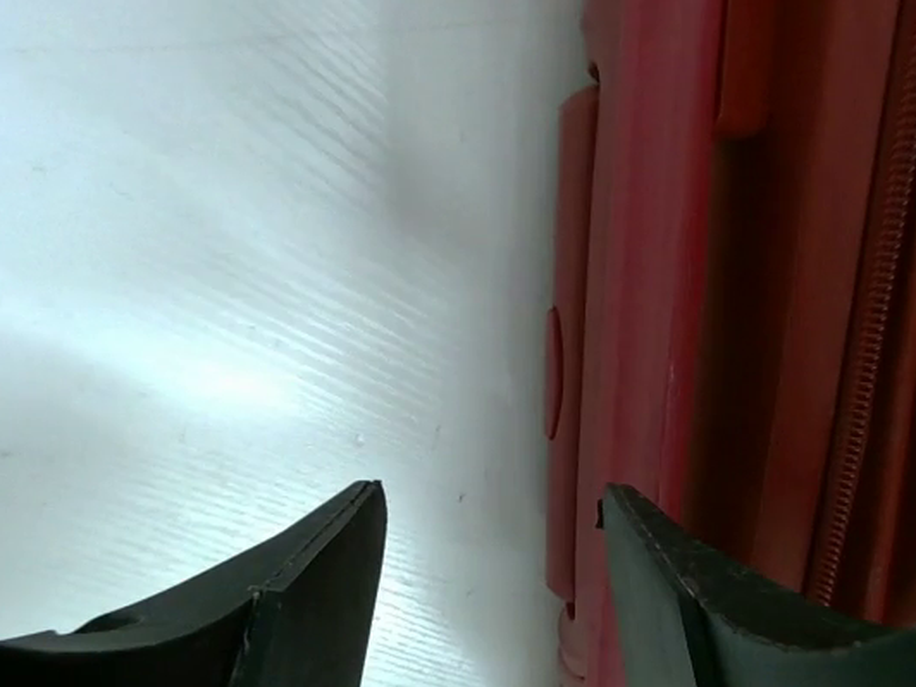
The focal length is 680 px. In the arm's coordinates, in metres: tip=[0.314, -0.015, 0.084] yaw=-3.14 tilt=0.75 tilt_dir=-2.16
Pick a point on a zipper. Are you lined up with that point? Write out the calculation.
Zipper: at (903, 133)
Spot straight below the gripper: (393, 415)
Offset right in the picture ~ 0.059 m
Offset up in the picture ~ 0.073 m
Picture right, in the arm's axes = (cos(yaw), sin(yaw)) = (cos(-3.14), sin(-3.14)) = (-1.000, -0.002)
Picture up, in the arm's axes = (-sin(yaw), cos(yaw)) = (0.002, -1.000)
Move = offset right * picture right + offset up * picture up = 0.059 * (-1.000, -0.002) + 0.073 * (0.002, -1.000) = (-0.059, -0.073) m
New position = tip + move = (0.314, -0.015) + (-0.059, -0.073) = (0.255, -0.088) m
Length of the move = sqrt((-0.059)**2 + (-0.073)**2) = 0.094 m
Lined up (within 0.02 m)? 0.094 >= 0.02, so no
